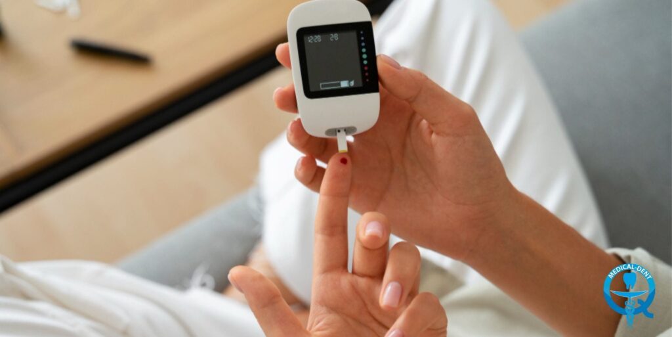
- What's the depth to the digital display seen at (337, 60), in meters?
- 0.573 meters
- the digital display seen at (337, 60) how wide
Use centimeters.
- 4.6 centimeters
